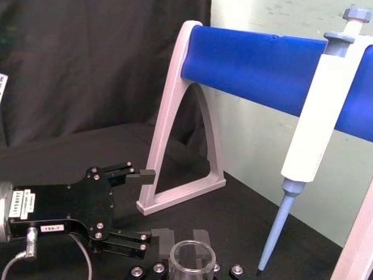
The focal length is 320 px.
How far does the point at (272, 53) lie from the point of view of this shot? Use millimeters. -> Approximately 325 millimetres.
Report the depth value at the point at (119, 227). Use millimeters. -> Approximately 459 millimetres.
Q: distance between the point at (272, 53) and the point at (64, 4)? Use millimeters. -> Approximately 489 millimetres.
